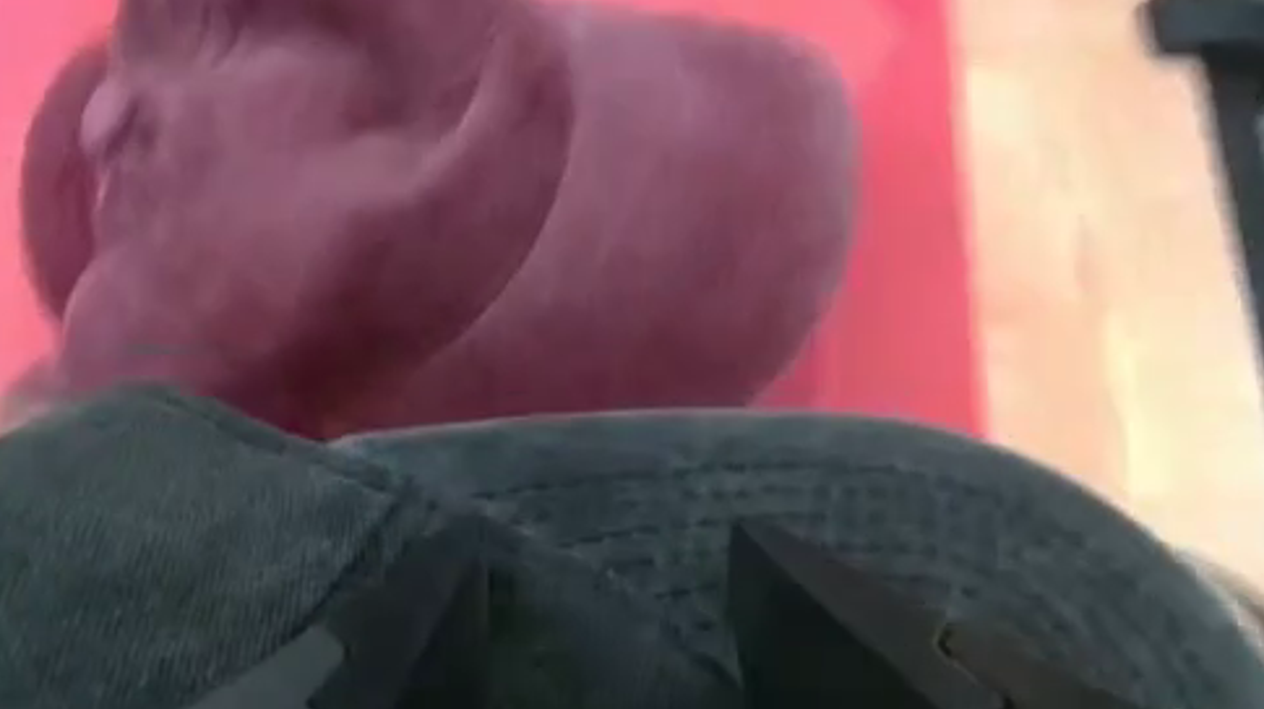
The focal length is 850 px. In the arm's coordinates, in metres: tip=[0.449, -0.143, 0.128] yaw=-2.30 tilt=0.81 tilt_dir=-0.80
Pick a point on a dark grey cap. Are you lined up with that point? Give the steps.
Dark grey cap: at (556, 538)
Where the gripper would land, going straight down: (614, 561)
Error right in the picture ≈ -0.008 m
Error up in the picture ≈ 0.001 m
Picture right, in the arm's axes = (cos(yaw), sin(yaw)) = (cos(-2.30), sin(-2.30)) = (-0.666, -0.746)
Picture up, in the arm's axes = (-sin(yaw), cos(yaw)) = (0.746, -0.666)
Move = error right * picture right + error up * picture up = -0.008 * (-0.666, -0.746) + 0.001 * (0.746, -0.666) = (0.006, 0.005) m
Goal = tip + move = (0.449, -0.143) + (0.006, 0.005) = (0.455, -0.138) m
Length of the move = sqrt(0.006^2 + 0.005^2) = 0.008 m
Lined up (within 0.02 m)? 0.008 < 0.02, so yes
